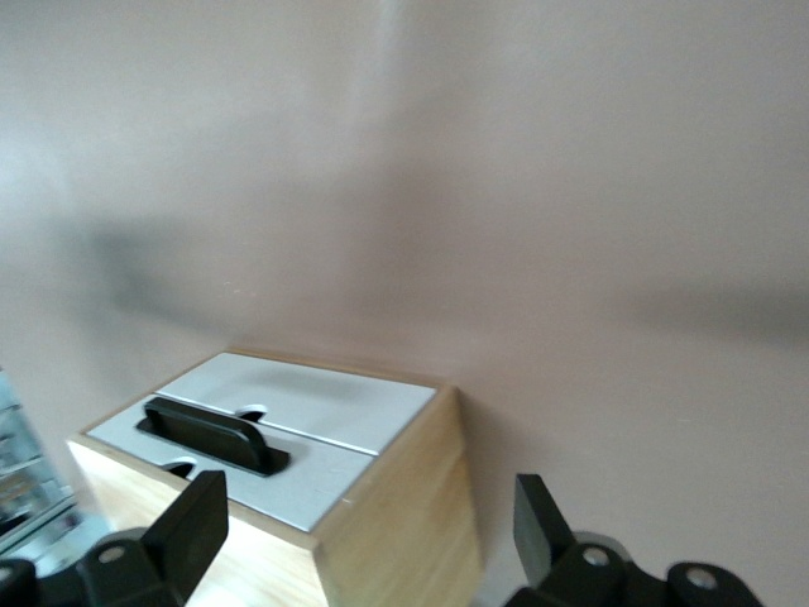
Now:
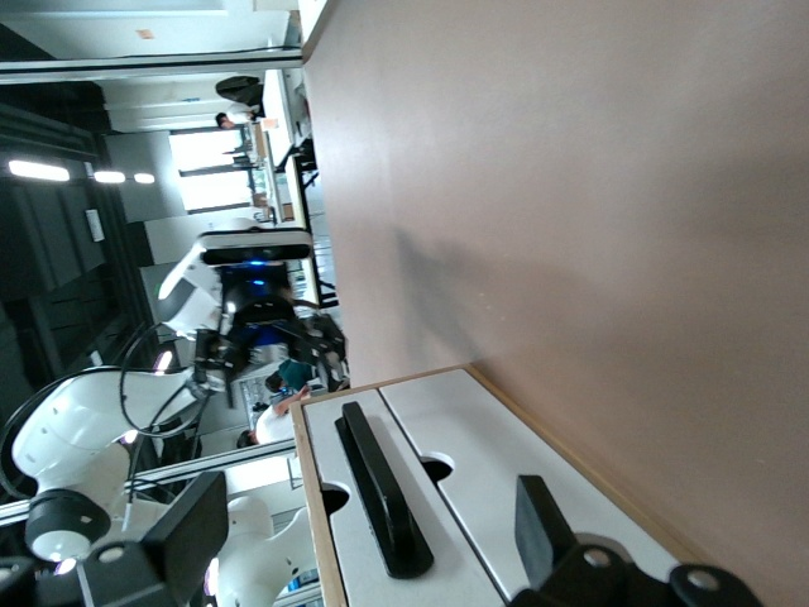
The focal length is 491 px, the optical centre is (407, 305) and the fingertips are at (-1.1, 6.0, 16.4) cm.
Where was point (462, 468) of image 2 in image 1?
[271, 405]
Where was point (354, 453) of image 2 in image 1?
[177, 434]
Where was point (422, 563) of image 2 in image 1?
[282, 460]
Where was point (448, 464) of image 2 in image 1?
[257, 410]
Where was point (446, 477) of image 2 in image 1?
[263, 416]
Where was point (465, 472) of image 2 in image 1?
[275, 406]
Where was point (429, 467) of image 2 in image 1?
[246, 417]
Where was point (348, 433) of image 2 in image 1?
[158, 426]
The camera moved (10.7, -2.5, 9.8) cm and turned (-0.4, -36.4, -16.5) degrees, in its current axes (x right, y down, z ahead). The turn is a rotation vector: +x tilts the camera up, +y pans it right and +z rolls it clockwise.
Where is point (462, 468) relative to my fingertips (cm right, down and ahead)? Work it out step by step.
In image 1: (271, 405)
Lens distortion: small
With the camera's turn undone = (271, 405) rotated by (0.4, 36.4, 16.5) degrees = (566, 406)
Parallax in x = 566 − 462 = 104 px
Pixels from centre = 566 − 407 = 159 px
Depth = (focal length × move right − pixels from centre × move ahead) / parallax = (491 × 10.7 − 159 × 9.8) / 104 = (5253.7 − 1558.2) / 104 = 3695.5 / 104 = 35.5 cm
Right of the camera = (x − centre x) × depth / focal length = (462 − 407) × 35.5 / 491 = 4.0 cm
Down from the camera = (y − centre y) × depth / focal length = (468 − 305) × 35.5 / 491 = 11.8 cm
From the fingertips = (right, down, depth) − fingertips = (4.0, 11.8, 35.5) − (-1.1, 6.0, 16.4) = (5.1, 5.8, 19.1) cm
Would the fingertips close on that exact spot? no
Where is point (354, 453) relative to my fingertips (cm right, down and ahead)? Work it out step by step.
In image 1: (177, 434)
Lens distortion: small
With the camera's turn undone = (177, 434) rotated by (0.4, 36.4, 16.5) degrees = (477, 398)
Parallax in x = 477 − 354 = 123 px
Pixels from centre = 477 − 407 = 70 px
Depth = (focal length × move right − pixels from centre × move ahead) / parallax = (491 × 10.7 − 70 × 9.8) / 123 = (5253.7 − 686) / 123 = 4567.7 / 123 = 37.1 cm
Right of the camera = (x − centre x) × depth / focal length = (354 − 407) × 37.1 / 491 = -4.0 cm
Down from the camera = (y − centre y) × depth / focal length = (453 − 305) × 37.1 / 491 = 11.2 cm
From the fingertips = (right, down, depth) − fingertips = (-4.0, 11.2, 37.1) − (-1.1, 6.0, 16.4) = (-2.9, 5.2, 20.7) cm
Would the fingertips close on that exact spot? no
